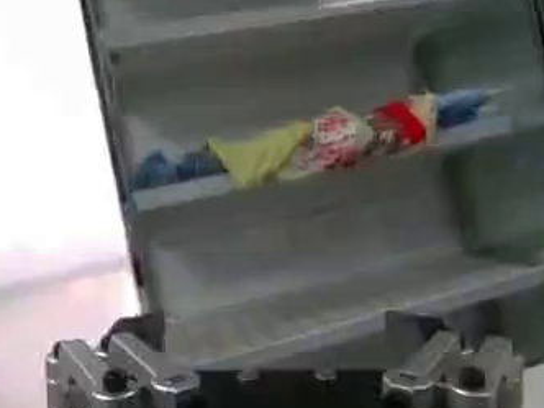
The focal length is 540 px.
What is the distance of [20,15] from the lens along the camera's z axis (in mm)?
1567

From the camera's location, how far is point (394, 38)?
1543 millimetres

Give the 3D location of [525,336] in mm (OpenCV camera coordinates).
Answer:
(679, 356, 1495)

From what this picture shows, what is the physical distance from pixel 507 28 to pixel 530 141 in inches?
10.50

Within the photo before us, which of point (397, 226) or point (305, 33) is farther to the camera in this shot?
point (397, 226)

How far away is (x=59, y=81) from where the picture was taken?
1582mm

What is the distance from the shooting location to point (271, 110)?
5.042 feet

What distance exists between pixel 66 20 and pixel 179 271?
2.755 feet

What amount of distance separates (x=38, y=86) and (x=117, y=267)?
1.943ft

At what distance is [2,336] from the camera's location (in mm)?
1549

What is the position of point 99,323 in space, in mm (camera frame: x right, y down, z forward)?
(-515, 355, 1591)

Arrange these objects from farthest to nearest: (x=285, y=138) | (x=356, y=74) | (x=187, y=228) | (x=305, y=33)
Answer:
(x=356, y=74)
(x=187, y=228)
(x=305, y=33)
(x=285, y=138)

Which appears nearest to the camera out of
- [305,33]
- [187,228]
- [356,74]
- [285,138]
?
[285,138]

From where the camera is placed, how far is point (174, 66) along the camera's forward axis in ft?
4.481

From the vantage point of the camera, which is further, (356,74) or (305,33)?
(356,74)

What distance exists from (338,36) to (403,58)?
0.333m

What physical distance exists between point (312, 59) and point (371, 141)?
0.504m

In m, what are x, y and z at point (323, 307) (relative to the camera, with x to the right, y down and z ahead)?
(0.121, 0.246, 1.310)

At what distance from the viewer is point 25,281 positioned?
1559 millimetres

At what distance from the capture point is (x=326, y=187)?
60.50 inches

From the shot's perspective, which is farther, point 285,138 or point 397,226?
point 397,226

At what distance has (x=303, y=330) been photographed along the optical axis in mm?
1160

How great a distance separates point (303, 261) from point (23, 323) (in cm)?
84.1
